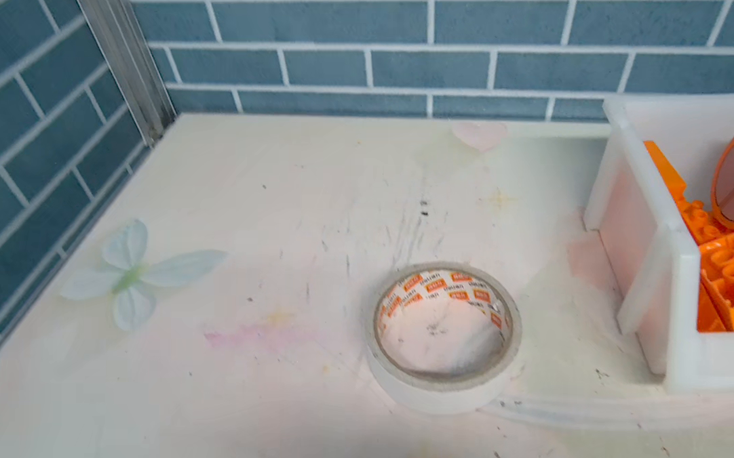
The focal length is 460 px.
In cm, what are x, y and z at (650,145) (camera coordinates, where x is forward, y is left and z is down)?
(30.9, -19.4, -5.2)

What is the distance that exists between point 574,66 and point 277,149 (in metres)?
0.298

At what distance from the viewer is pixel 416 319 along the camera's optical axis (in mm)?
297

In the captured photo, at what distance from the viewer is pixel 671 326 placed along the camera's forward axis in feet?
0.703

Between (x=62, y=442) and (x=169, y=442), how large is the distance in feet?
0.202

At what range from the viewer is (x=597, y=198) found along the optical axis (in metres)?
0.321

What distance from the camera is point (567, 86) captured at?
0.470 meters

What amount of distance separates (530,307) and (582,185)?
0.139 meters

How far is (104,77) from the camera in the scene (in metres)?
0.508

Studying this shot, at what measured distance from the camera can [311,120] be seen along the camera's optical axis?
495 mm

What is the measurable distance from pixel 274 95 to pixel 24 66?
0.221 meters

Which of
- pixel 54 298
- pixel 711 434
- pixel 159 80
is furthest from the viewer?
pixel 159 80

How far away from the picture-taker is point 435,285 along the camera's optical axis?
11.88 inches

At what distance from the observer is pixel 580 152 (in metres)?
0.413

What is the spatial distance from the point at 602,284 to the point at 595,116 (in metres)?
0.243

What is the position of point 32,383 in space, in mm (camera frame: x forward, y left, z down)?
(288, 208, 91)

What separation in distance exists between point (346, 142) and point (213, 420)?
0.909 feet

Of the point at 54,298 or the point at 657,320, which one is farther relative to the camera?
the point at 54,298

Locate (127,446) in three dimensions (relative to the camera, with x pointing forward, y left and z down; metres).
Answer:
(0.250, 0.134, 0.115)

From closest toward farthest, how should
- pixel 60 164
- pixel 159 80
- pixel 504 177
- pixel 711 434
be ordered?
pixel 711 434
pixel 504 177
pixel 60 164
pixel 159 80

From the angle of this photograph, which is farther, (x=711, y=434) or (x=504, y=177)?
(x=504, y=177)

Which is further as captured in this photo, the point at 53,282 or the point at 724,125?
the point at 53,282

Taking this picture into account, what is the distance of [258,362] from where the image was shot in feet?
0.936
